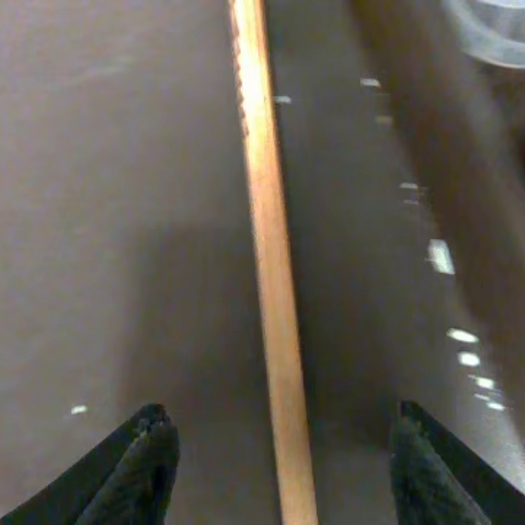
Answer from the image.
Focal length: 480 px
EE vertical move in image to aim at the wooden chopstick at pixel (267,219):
up
